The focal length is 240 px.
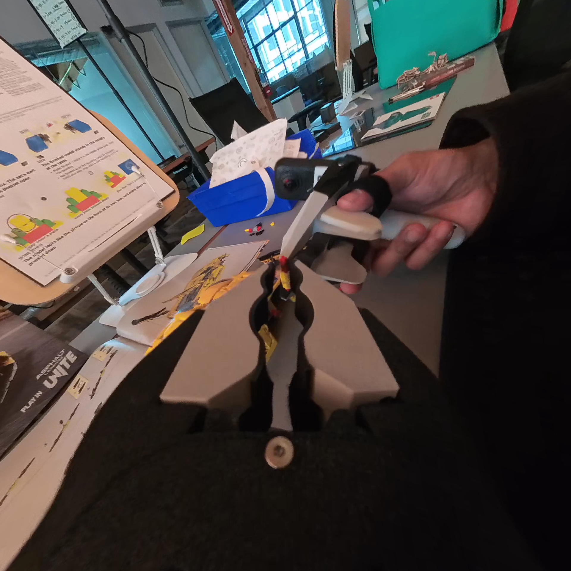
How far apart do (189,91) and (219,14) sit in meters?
1.263

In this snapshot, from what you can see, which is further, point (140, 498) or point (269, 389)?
point (269, 389)

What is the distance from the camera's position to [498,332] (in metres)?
0.162

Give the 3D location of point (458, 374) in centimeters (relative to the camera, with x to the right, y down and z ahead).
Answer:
(11.4, 5.8, 15.8)

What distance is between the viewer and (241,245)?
1.667 ft

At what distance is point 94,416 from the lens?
0.296 m

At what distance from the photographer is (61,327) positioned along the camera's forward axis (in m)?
2.699

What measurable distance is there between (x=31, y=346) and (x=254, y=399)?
483 millimetres

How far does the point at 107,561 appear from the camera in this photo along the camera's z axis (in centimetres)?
3.7

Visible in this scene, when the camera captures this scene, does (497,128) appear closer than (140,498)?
No

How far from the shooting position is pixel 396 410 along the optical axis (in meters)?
0.061

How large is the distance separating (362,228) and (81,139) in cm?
55.0

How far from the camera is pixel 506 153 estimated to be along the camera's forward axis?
0.177 metres

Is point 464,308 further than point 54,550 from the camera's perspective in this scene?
Yes

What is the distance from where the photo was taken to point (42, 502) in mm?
241

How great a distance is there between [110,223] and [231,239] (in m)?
0.229

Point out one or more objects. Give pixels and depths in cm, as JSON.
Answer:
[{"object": "open instruction booklet", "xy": [222, 259], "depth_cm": 49.4}, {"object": "instruction board", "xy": [62, 185], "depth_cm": 40.1}]

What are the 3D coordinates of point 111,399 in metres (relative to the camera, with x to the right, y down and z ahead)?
(-0.046, 0.030, 0.063)
